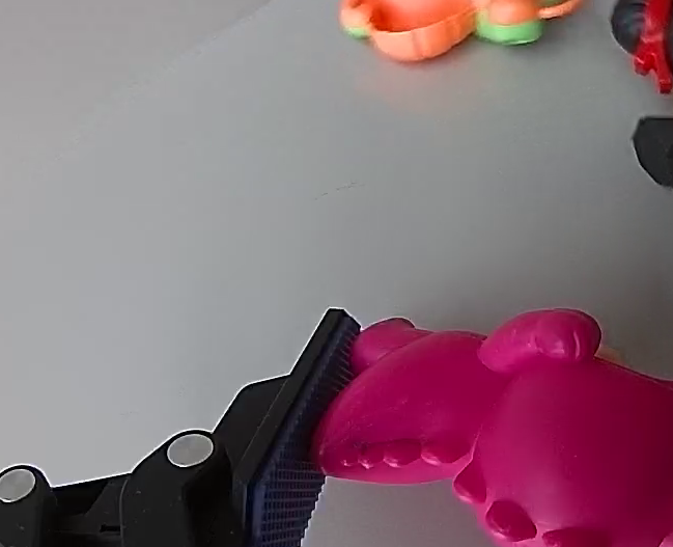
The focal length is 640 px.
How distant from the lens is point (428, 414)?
0.094 m

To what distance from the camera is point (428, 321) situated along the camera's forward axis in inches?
6.02

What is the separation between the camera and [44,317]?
7.28 inches

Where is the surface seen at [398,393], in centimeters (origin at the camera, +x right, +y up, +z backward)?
(0.9, -1.8, -9.6)

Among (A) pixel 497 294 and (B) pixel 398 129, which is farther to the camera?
(B) pixel 398 129

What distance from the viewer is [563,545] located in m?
0.076

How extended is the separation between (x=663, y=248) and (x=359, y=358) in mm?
87

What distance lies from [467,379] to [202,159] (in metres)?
0.134

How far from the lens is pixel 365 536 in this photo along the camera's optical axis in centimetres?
13.1

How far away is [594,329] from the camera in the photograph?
0.089m

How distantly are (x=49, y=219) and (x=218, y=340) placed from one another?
0.287 ft

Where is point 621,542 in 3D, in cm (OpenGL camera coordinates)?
(3.6, -3.8, -7.6)

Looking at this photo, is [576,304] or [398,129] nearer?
[576,304]

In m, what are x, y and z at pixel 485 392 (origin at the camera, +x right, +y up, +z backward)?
(0.022, -0.018, -0.094)

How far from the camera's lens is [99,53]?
220 mm

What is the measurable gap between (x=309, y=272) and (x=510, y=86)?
3.36 inches

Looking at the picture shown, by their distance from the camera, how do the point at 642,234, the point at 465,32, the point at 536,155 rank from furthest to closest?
the point at 465,32, the point at 536,155, the point at 642,234

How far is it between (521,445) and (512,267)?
77 mm

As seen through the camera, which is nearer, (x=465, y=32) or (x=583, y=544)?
(x=583, y=544)

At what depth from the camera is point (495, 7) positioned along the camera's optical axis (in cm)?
17.6

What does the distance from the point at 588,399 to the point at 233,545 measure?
5.1 cm

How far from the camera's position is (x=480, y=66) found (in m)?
0.195

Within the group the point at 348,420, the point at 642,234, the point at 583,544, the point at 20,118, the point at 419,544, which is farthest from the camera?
the point at 20,118
